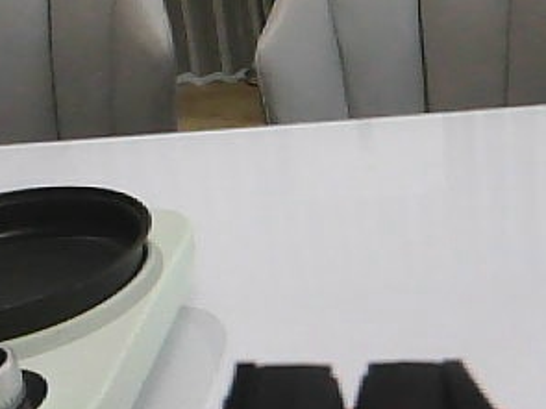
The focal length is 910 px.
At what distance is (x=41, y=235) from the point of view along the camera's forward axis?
0.57 m

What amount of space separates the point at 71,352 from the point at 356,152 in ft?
1.37

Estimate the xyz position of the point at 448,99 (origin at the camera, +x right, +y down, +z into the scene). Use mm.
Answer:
(258, -155, 1323)

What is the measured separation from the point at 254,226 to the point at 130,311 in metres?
0.23

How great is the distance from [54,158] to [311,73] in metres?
0.51

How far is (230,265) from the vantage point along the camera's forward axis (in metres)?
0.62

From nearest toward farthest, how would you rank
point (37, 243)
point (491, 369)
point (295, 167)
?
point (491, 369) → point (37, 243) → point (295, 167)

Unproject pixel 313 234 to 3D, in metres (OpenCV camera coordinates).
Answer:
(0.029, 0.021, 0.654)

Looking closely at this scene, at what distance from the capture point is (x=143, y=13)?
1.40 m

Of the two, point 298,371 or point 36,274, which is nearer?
point 298,371

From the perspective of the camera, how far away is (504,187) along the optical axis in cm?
69.5

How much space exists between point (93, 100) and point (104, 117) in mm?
33

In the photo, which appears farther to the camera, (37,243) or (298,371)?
(37,243)

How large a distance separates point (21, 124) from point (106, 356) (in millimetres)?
1214

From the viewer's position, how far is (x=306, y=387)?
105mm

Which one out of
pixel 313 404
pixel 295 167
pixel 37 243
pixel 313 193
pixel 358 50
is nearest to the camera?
pixel 313 404

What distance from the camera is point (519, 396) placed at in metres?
0.45

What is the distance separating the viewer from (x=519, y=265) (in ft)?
1.89

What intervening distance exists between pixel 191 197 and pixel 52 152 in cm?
19.6

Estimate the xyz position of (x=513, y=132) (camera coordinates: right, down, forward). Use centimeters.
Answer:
(21.6, -6.5, 80.6)

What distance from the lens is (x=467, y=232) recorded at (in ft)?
2.07

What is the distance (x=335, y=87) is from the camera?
131.6 centimetres

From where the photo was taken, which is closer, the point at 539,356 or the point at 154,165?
the point at 539,356
